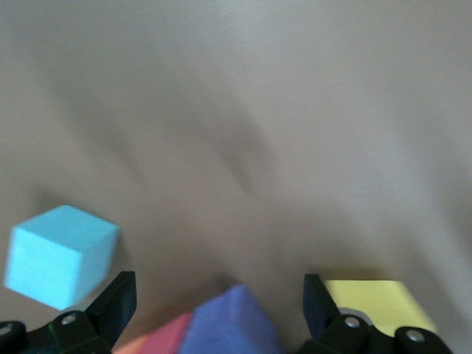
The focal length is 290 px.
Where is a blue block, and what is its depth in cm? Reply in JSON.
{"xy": [61, 248], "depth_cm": 22.9}
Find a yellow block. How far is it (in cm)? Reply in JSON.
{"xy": [386, 300], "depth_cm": 23.0}
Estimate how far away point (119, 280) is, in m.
0.14
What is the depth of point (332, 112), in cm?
23.4
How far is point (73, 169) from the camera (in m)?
0.28
